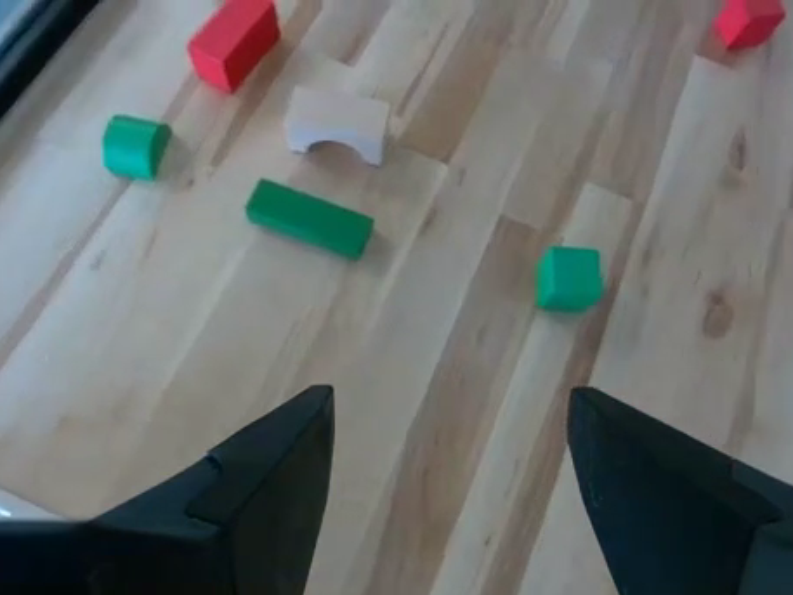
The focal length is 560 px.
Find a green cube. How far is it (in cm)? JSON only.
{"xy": [570, 276], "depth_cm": 32.7}
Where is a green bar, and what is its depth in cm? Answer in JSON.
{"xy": [306, 219], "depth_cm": 34.3}
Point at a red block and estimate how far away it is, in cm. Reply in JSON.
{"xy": [235, 42], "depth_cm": 36.0}
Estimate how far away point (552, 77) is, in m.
0.407
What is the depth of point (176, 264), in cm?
34.2
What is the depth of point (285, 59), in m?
0.394
